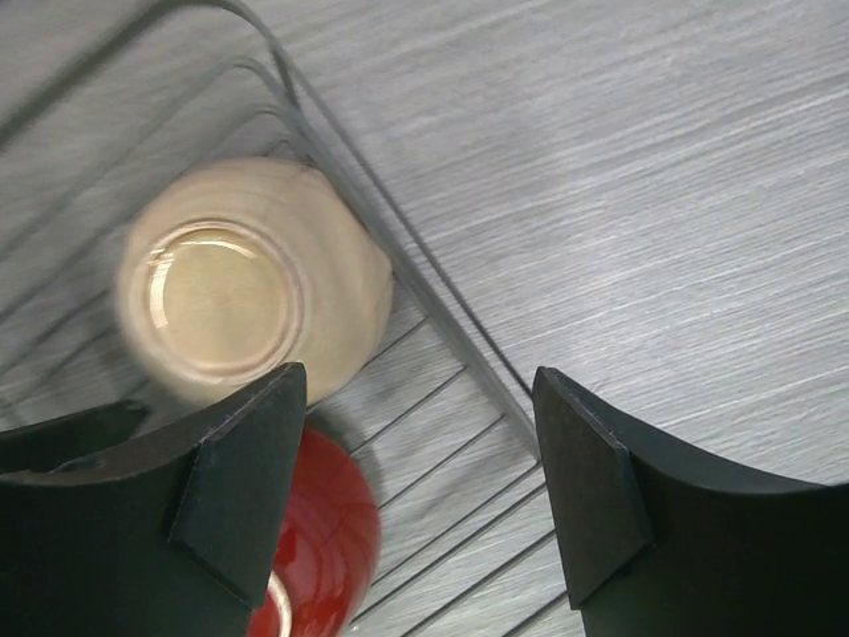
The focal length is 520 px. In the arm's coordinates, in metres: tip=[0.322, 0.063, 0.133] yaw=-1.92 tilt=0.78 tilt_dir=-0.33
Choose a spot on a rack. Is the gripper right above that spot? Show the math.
Rack: pixel (434, 424)
Spot straight below the gripper: (425, 332)
Offset right in the picture ≈ 0.005 m
Offset up in the picture ≈ -0.049 m
Picture right, in the arm's axes = (cos(yaw), sin(yaw)) = (cos(-1.92), sin(-1.92)) = (-0.342, -0.940)
Picture up, in the arm's axes = (-sin(yaw), cos(yaw)) = (0.940, -0.342)
Move = offset right * picture right + offset up * picture up = 0.005 * (-0.342, -0.940) + (-0.049) * (0.940, -0.342) = (-0.048, 0.012) m
New position = tip + move = (0.322, 0.063) + (-0.048, 0.012) = (0.274, 0.075) m
Length of the move = sqrt((-0.048)^2 + 0.012^2) = 0.049 m
Lined up (within 0.02 m)? 0.049 >= 0.02, so no
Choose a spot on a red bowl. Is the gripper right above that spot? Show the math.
Red bowl: pixel (328, 547)
Spot straight below the gripper: (425, 332)
Offset right in the picture ≈ -0.038 m
Offset up in the picture ≈ -0.082 m
Picture right, in the arm's axes = (cos(yaw), sin(yaw)) = (cos(-1.92), sin(-1.92)) = (-0.342, -0.940)
Picture up, in the arm's axes = (-sin(yaw), cos(yaw)) = (0.940, -0.342)
Move = offset right * picture right + offset up * picture up = -0.038 * (-0.342, -0.940) + (-0.082) * (0.940, -0.342) = (-0.064, 0.064) m
New position = tip + move = (0.322, 0.063) + (-0.064, 0.064) = (0.258, 0.127) m
Length of the move = sqrt((-0.064)^2 + 0.064^2) = 0.091 m
Lined up (within 0.02 m)? 0.091 >= 0.02, so no
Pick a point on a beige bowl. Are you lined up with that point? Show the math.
Beige bowl: pixel (252, 272)
Spot straight below the gripper: (425, 332)
Offset right in the picture ≈ -0.058 m
Offset up in the picture ≈ 0.030 m
Picture right, in the arm's axes = (cos(yaw), sin(yaw)) = (cos(-1.92), sin(-1.92)) = (-0.342, -0.940)
Picture up, in the arm's axes = (-sin(yaw), cos(yaw)) = (0.940, -0.342)
Move = offset right * picture right + offset up * picture up = -0.058 * (-0.342, -0.940) + 0.030 * (0.940, -0.342) = (0.048, 0.044) m
New position = tip + move = (0.322, 0.063) + (0.048, 0.044) = (0.370, 0.107) m
Length of the move = sqrt(0.048^2 + 0.044^2) = 0.065 m
Lined up (within 0.02 m)? 0.065 >= 0.02, so no
